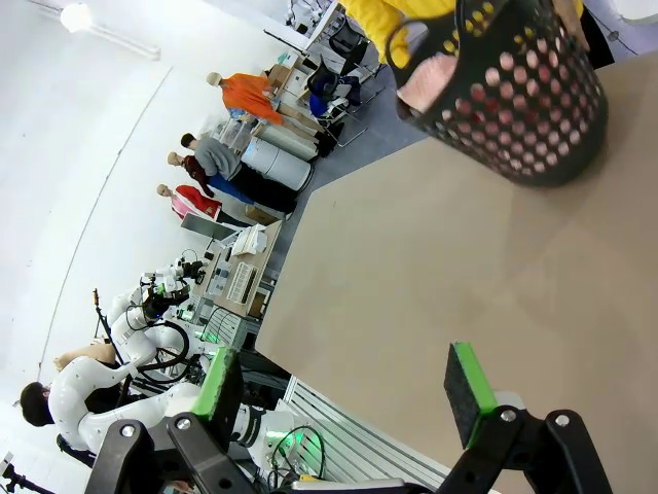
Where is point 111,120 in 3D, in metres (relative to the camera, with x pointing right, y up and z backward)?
(-2.238, 1.361, -3.187)

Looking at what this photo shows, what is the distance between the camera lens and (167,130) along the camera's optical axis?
346.2 centimetres

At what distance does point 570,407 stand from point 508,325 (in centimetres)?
14.3

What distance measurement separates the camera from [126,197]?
3.269m

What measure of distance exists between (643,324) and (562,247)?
15.3cm

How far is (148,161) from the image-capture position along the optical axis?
11.066 feet

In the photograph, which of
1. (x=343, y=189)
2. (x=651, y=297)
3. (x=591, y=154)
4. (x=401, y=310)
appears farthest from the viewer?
(x=343, y=189)

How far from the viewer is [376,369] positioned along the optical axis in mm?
627

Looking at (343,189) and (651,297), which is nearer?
(651,297)

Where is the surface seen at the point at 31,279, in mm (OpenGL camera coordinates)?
(-2897, -243, -2778)

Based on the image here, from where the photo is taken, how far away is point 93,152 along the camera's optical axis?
310.0cm

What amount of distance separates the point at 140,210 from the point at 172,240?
444 millimetres

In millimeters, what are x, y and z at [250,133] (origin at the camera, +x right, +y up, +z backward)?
(-810, 1221, -3580)

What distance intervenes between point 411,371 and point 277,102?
3518 millimetres

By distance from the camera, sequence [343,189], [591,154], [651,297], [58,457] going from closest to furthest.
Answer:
[651,297], [591,154], [343,189], [58,457]

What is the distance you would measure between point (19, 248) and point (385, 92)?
4020 mm

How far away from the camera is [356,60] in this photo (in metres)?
3.630

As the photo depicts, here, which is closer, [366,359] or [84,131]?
[366,359]

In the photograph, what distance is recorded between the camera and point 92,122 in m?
3.087

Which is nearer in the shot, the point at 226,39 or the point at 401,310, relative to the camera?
the point at 401,310

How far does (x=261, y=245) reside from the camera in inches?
79.37

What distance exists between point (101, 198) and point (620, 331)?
12.694 ft

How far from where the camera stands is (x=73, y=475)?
2661 mm
